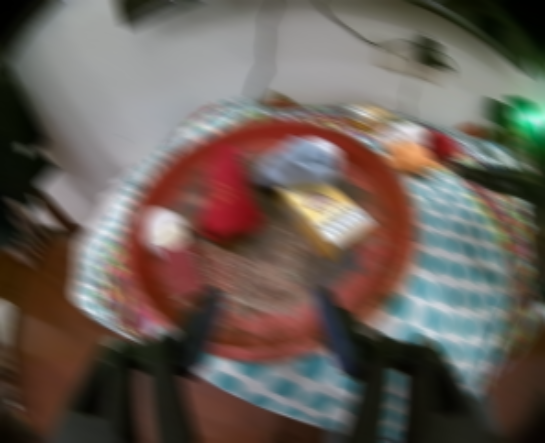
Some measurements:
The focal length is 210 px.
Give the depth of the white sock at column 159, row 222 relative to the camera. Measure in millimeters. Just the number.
204
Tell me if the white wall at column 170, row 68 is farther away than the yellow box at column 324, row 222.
yes
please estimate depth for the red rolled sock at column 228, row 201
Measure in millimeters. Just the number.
189
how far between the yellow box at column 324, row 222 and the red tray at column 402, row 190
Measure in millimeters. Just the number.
101
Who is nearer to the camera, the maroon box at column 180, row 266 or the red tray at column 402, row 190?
maroon box
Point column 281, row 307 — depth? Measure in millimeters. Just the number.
174
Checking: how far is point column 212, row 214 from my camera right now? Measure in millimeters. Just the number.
190
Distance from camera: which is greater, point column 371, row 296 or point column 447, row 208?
point column 447, row 208
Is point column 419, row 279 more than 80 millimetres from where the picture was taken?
yes
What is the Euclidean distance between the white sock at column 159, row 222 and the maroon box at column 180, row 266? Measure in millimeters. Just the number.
71
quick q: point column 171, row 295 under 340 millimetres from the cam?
yes
